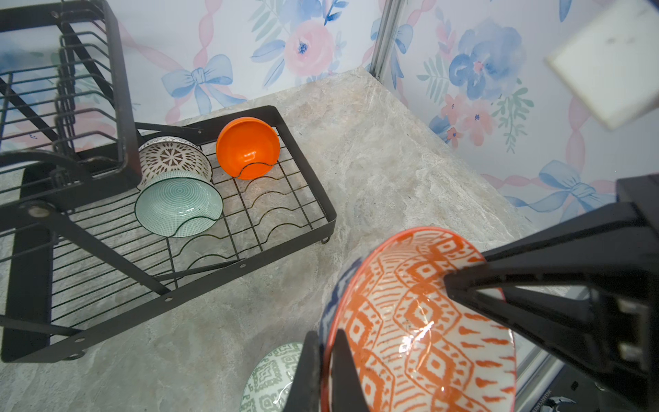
1. Is it point (161, 170) or point (487, 202) that's closer to the camera?
point (161, 170)
2. Could you check which is nearer to the camera, point (109, 15) or point (500, 49)?
point (109, 15)
3. Going by depth from the camera, is point (358, 343) the nearer one relative to point (289, 277)? Reply YES or NO.
YES
